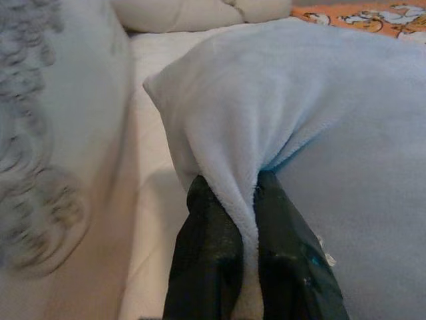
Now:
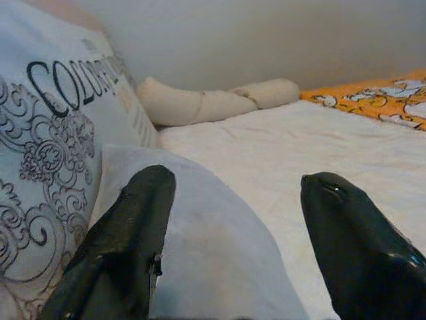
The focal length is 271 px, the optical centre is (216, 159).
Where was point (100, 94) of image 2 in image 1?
out of view
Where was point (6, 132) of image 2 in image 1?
out of view
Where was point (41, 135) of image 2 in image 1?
out of view
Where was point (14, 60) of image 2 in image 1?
out of view
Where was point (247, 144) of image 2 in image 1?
hidden
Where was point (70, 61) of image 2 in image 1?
out of view
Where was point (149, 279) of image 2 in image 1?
on the gripper
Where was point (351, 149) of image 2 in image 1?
hidden
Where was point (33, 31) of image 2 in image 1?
out of view
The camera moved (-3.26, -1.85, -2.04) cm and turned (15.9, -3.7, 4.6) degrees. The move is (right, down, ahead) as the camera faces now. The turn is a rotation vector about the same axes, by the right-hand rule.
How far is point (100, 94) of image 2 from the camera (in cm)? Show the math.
Same point in image 1: out of view, so can't triangulate
Depth by eye ≈ 37.0 cm
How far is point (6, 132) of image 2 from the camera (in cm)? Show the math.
Same point in image 1: out of view, so can't triangulate
Depth by eye ≈ 16.0 cm
